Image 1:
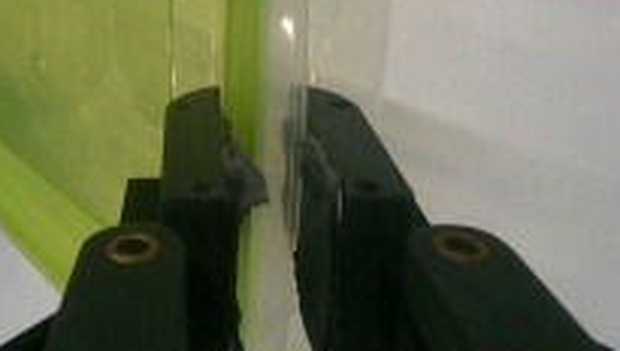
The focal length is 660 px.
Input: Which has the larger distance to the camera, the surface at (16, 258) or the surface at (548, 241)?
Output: It would be the surface at (16, 258).
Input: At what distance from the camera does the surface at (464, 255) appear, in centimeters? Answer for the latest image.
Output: About 7 cm from the camera.
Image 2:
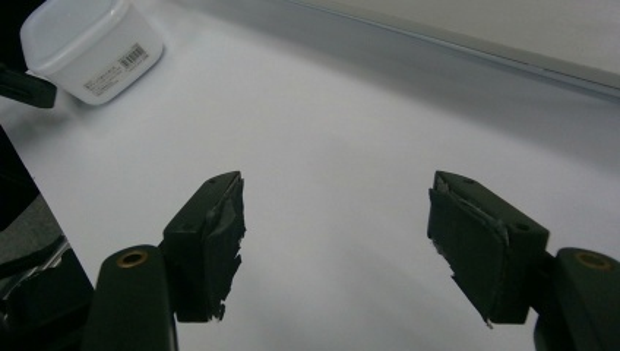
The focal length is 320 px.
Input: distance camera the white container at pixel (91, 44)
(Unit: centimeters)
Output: Looks like 30 cm.
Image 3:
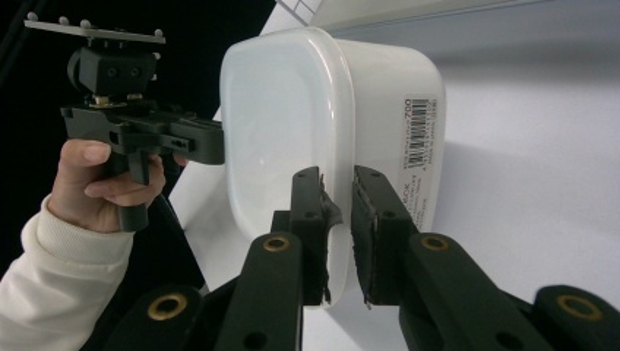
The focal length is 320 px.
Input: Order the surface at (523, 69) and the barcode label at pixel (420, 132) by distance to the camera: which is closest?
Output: That's the barcode label at pixel (420, 132).
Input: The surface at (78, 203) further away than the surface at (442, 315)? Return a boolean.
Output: True
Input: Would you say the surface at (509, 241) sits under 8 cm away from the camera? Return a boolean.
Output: False
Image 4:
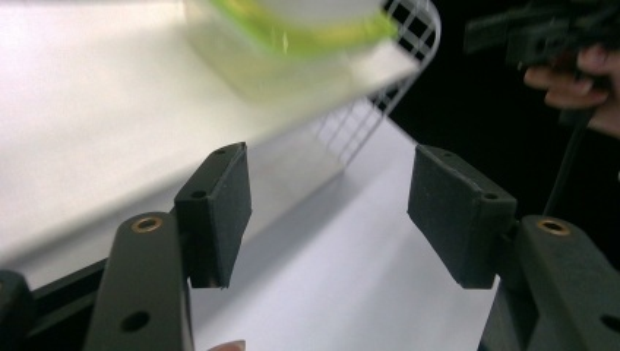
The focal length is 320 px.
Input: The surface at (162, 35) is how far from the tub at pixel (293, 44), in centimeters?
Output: approx 10 cm
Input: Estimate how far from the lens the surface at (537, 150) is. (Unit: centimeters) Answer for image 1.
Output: It's 17 cm away.
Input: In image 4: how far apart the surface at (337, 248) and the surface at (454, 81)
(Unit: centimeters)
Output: My estimate is 55 cm.
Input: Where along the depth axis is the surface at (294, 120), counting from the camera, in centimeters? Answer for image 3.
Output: Roughly 15 cm from the viewpoint.
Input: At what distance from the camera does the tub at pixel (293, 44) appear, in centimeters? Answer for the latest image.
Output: Approximately 18 cm.
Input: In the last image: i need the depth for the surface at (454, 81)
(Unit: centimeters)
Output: It's 74 cm away.
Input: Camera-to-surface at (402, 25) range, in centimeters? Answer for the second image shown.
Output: 24 cm or so.
